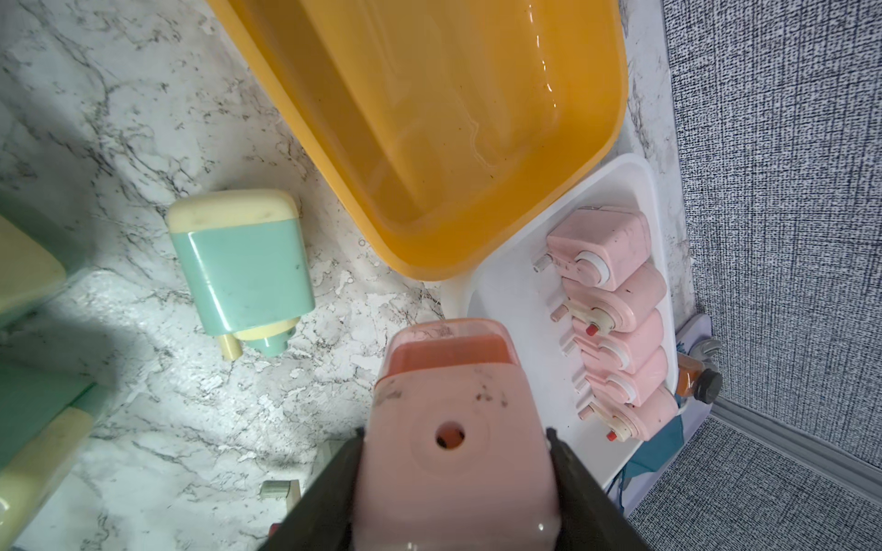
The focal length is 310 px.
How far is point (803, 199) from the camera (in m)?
0.412
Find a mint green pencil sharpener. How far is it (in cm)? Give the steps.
Location: (237, 238)
Edge pixels: (228, 191), (257, 350)
Apparent size = sqrt((257 - 228)^2 + (350 - 191)^2) = 162 px
Physical size ≈ 8.1 cm
Distance from the camera = focal length * physical size / apparent size = 310 * 8.1 / 162 = 15.5 cm
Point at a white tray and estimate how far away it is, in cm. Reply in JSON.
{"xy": [512, 295], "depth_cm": 33.7}
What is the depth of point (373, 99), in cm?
22.9
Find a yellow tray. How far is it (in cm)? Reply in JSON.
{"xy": [451, 108], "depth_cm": 25.8}
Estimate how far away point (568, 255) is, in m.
0.313
